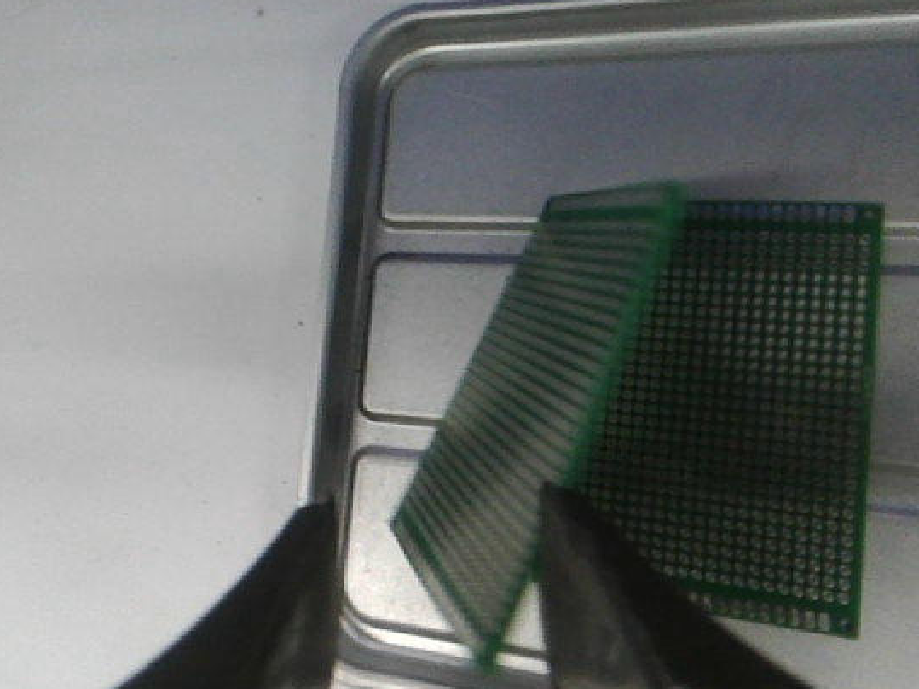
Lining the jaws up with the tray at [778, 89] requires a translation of 6.9 cm right and 5.6 cm up.
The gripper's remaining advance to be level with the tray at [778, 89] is 8.1 cm.
